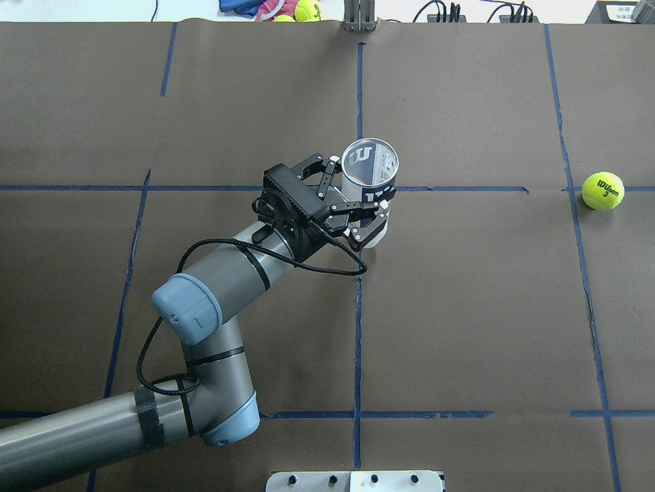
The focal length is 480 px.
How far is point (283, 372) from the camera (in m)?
0.778
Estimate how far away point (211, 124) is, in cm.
94.2
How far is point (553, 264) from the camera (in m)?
0.850
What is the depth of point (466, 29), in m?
1.034
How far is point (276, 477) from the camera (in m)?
0.710
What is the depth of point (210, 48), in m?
1.012
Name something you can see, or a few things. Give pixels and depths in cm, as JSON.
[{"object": "black power strip", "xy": [434, 12], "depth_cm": 114.5}, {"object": "blue cloth", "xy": [250, 7], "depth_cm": 117.3}, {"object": "small metal cup", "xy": [644, 9], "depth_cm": 107.6}, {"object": "pink cloth", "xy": [265, 8], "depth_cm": 116.6}, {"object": "aluminium frame post", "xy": [359, 15], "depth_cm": 99.1}]
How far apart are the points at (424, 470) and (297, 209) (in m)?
0.457
